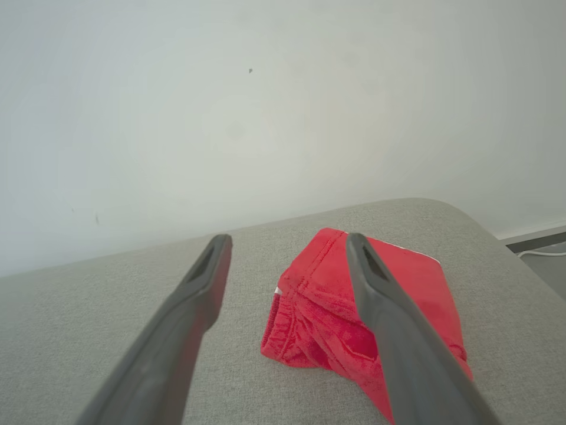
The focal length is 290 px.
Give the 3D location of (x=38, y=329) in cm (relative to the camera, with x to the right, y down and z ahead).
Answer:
(-28.5, 13.5, 33.2)

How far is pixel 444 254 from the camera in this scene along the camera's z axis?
30.5 cm

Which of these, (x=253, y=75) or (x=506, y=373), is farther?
(x=253, y=75)

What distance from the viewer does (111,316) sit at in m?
0.321

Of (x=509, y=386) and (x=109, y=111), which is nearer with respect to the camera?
(x=509, y=386)

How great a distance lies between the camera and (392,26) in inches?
15.63

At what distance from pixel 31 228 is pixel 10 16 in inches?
12.43

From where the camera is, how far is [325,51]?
40.4 centimetres

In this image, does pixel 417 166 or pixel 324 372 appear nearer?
pixel 324 372

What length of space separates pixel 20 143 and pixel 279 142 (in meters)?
0.390

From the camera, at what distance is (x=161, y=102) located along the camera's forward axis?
16.56 inches

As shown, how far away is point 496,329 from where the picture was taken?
0.720 ft

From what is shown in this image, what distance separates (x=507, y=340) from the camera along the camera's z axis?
209 mm

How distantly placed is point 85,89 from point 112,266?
0.244m

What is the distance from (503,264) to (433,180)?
0.764 ft

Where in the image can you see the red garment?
(310, 319)

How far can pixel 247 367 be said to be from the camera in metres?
0.233

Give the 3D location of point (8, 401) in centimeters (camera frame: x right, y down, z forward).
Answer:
(-25.6, 17.5, 25.5)
